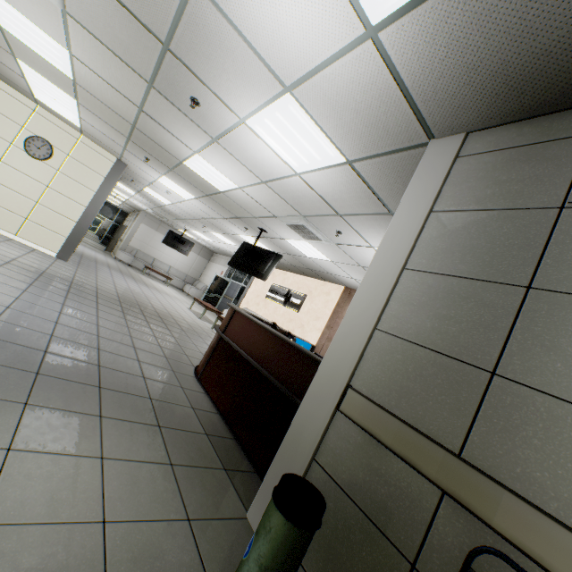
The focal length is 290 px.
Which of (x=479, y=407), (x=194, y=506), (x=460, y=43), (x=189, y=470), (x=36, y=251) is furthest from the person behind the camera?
(x=36, y=251)

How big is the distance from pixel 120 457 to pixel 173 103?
4173 mm

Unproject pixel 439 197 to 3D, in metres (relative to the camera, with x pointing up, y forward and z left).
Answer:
(0.67, 2.15, -1.15)

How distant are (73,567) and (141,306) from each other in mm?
6832

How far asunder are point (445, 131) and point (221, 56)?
2.15m

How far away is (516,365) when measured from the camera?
4.53 ft

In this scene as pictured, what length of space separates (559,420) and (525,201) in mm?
1201

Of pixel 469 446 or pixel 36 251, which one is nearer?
pixel 469 446

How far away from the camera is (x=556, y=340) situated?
1.32 meters

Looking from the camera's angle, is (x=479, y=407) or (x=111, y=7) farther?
(x=111, y=7)

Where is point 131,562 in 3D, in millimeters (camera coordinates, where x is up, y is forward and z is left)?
(-1337, 1383, 745)

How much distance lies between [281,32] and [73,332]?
397 cm

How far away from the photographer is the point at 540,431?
1.22 metres

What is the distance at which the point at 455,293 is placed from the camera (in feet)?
5.72

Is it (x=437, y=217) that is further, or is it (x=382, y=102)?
(x=382, y=102)

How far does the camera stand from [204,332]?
8250 mm

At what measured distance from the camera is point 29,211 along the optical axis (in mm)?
7473

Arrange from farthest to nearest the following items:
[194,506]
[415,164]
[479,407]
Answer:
[415,164] > [194,506] > [479,407]

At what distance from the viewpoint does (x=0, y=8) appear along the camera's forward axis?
3.81m

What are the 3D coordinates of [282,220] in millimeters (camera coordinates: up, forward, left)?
(1401, 6102, 67)

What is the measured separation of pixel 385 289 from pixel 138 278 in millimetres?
13486

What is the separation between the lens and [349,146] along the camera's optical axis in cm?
299

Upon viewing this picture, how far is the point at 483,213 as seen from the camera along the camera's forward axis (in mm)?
1840
